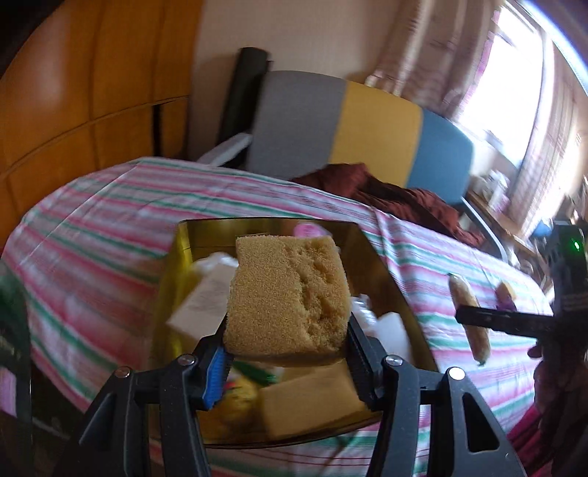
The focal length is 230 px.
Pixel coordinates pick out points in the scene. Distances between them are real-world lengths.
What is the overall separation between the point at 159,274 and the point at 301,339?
26.9 centimetres

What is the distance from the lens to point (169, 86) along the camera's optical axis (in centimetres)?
79.6

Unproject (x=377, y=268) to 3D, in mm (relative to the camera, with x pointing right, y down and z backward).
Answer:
(125, 17, -303)

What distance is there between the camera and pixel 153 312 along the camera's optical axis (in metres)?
0.184

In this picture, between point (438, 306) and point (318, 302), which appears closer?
point (318, 302)

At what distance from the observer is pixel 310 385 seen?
0.155m

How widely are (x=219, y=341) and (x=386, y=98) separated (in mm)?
1134

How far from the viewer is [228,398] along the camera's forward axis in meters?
0.134

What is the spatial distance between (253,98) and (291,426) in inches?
47.33

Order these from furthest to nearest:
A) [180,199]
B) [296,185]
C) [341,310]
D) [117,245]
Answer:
[296,185] > [180,199] > [117,245] > [341,310]

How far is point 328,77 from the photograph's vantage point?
0.779 meters

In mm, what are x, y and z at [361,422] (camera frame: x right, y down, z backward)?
(58, 134, -139)

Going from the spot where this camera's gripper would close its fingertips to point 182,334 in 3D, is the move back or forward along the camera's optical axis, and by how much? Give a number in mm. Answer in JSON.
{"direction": "forward", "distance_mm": 44}

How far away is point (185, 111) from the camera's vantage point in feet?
3.421

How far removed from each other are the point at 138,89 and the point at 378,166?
1152 mm

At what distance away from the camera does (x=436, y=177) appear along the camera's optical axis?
0.901 metres

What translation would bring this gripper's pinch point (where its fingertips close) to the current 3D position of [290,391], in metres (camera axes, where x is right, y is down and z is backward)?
(0.001, 0.066, -0.016)

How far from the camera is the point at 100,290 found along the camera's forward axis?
23.5 centimetres

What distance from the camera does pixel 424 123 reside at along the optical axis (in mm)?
796

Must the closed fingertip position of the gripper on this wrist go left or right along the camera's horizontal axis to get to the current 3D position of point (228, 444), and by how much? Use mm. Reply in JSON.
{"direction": "left", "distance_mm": 49}

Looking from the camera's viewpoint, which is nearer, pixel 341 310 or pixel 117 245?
pixel 341 310

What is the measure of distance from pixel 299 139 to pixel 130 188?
2.456ft

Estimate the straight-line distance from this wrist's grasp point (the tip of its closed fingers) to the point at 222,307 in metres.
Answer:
0.094

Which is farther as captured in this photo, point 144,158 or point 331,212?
point 144,158

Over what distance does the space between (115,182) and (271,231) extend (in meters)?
0.484

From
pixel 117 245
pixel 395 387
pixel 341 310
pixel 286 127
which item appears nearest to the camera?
pixel 395 387

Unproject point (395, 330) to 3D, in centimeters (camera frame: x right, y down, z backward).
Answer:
(11.6, 8.1, -21.8)
